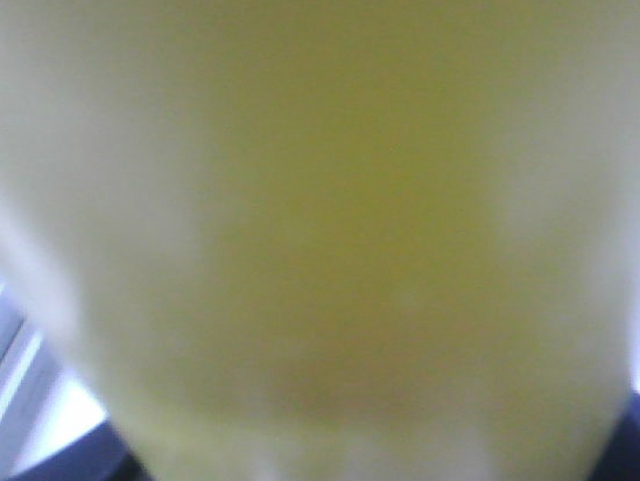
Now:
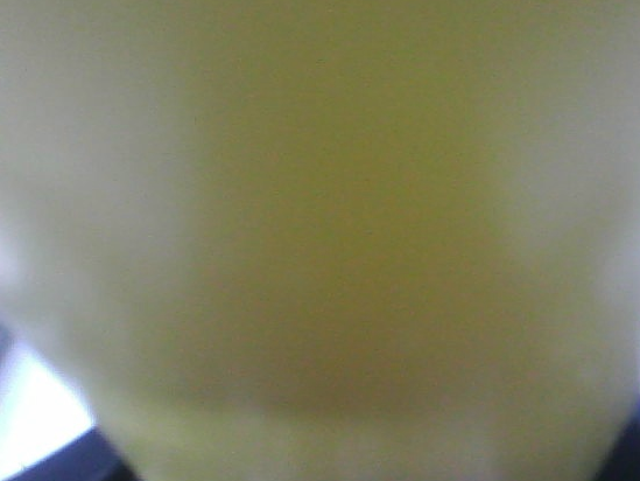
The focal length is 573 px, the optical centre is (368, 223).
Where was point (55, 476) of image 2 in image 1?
on the gripper
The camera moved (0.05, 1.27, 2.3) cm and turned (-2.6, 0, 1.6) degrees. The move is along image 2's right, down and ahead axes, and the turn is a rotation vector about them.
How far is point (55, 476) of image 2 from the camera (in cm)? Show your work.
In image 1: it moves with the camera, so can't triangulate
Depth ≈ 6.2 cm
